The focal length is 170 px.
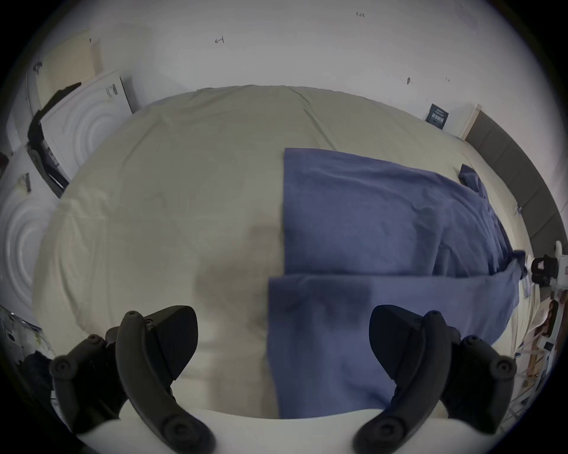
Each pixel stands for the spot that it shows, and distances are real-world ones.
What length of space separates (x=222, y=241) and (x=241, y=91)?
0.63 meters

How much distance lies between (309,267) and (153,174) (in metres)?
0.32

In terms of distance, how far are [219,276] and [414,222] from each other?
27.8 centimetres

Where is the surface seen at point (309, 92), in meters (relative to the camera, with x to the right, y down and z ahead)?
(0.097, -0.518, 0.506)

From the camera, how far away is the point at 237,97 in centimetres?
44.3

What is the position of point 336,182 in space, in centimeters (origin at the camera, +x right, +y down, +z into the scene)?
(7.8, -6.8, 24.0)

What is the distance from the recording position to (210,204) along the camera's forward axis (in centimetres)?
21.2

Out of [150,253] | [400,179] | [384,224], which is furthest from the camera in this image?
[400,179]

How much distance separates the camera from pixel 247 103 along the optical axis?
40.5cm

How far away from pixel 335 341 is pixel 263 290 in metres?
0.09

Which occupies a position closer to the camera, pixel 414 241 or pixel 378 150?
pixel 414 241

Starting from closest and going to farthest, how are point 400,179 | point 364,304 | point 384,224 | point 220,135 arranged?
point 364,304 → point 384,224 → point 400,179 → point 220,135

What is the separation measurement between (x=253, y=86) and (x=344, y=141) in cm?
55.2

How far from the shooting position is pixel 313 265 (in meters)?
0.18

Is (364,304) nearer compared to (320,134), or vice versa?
(364,304)

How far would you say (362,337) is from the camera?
0.14 meters

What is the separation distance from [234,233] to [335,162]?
0.656 ft

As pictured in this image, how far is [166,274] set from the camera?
6.39 inches

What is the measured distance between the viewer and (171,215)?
0.20 m

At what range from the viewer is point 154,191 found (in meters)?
0.22

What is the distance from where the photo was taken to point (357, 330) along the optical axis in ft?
0.46

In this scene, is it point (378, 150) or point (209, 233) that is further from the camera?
point (378, 150)

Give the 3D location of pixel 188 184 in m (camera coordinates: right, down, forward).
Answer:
(-0.148, -0.068, 0.230)
